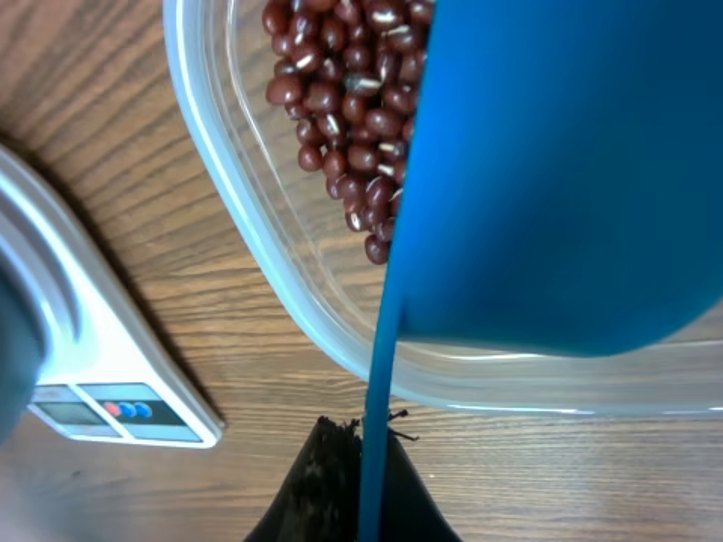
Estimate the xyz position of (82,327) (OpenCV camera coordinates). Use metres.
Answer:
(-0.141, 0.029, 0.247)

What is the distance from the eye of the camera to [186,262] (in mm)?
229

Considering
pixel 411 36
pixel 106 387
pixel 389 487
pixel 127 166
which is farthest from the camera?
pixel 106 387

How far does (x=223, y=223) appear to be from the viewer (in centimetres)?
20.8

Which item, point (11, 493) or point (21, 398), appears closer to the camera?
point (21, 398)

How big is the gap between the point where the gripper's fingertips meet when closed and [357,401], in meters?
0.15

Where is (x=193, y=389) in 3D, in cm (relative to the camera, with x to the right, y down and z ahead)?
(-9.4, 6.6, 27.5)

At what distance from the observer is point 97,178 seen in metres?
0.22

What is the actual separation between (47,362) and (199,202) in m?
0.12

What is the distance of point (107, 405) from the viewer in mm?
292

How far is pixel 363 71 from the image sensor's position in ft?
0.32

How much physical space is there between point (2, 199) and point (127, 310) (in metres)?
0.07

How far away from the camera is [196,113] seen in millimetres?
93

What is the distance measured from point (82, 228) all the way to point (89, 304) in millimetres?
37

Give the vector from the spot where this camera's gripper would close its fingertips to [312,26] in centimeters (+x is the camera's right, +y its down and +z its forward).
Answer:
(-1.0, -8.2, 0.0)

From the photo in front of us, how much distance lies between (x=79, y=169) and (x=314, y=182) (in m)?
0.16

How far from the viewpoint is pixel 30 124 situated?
0.708 ft

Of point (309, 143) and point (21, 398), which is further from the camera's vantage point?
point (21, 398)

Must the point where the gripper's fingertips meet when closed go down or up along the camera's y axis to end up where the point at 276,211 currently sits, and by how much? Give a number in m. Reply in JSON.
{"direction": "up", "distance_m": 0.047}

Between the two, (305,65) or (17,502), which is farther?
(17,502)

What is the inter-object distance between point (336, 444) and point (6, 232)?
0.20m

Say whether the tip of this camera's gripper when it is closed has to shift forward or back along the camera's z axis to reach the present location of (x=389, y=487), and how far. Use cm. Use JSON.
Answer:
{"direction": "back", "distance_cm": 2.9}

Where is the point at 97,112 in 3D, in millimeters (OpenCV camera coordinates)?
(-108, -65, 199)

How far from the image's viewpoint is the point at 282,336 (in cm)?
23.3

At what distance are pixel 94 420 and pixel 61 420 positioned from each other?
1.52 inches

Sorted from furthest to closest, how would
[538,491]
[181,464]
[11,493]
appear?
1. [11,493]
2. [181,464]
3. [538,491]

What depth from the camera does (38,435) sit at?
1.353 ft
